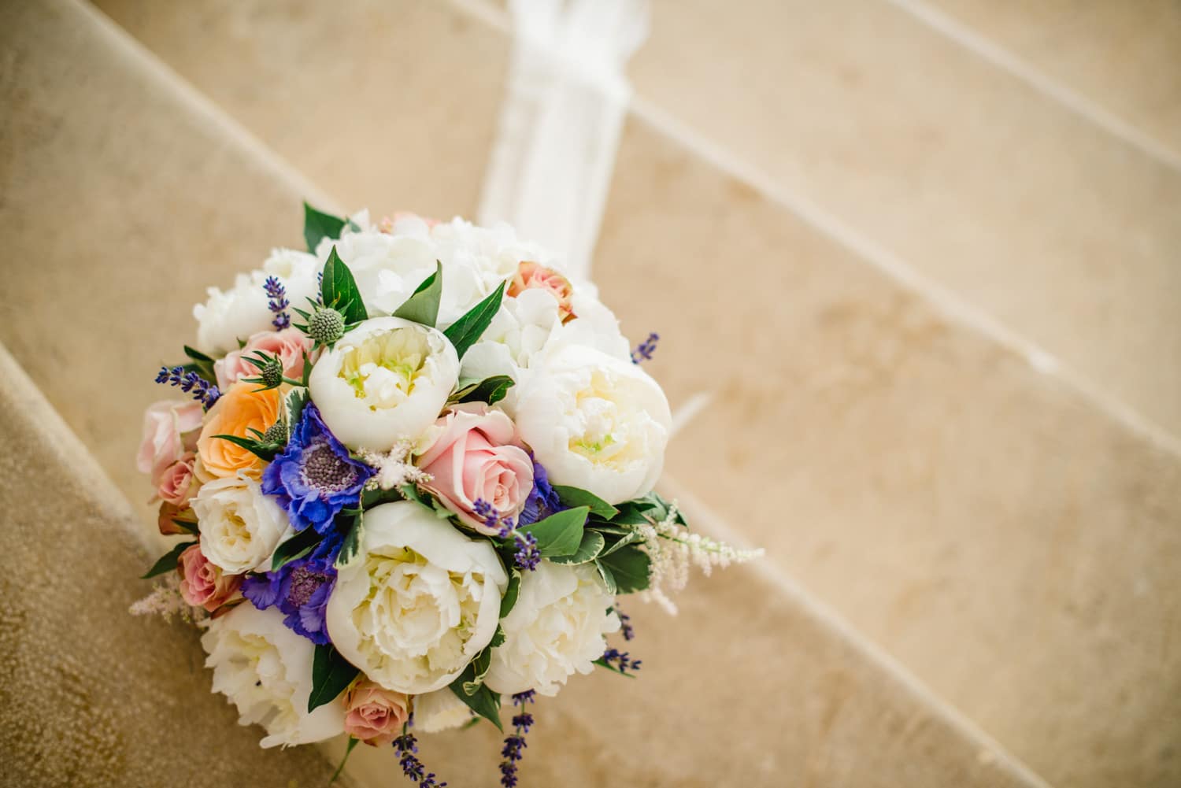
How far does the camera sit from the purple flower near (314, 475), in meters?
0.353

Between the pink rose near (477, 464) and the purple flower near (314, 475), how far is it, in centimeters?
7.4

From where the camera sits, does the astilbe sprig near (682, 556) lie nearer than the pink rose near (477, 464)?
nope

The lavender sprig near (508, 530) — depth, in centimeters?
35.1

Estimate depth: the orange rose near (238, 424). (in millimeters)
372

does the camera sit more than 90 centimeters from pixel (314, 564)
nope

